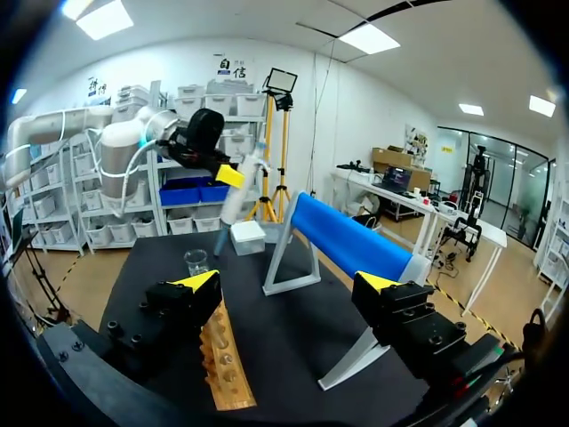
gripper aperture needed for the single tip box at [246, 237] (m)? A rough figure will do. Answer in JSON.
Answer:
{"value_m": 0.12}
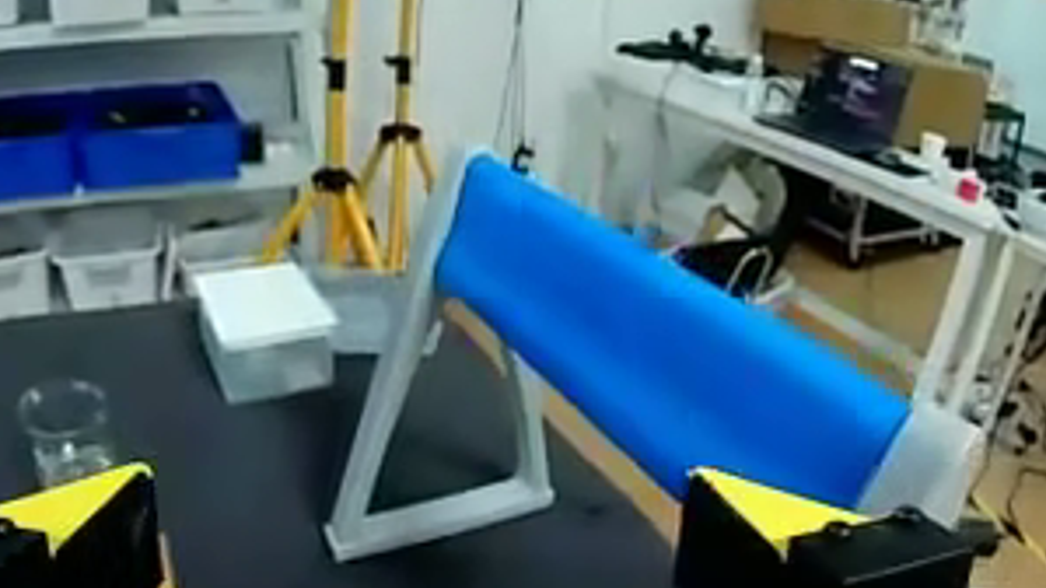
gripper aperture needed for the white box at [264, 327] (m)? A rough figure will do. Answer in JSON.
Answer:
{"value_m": 0.11}
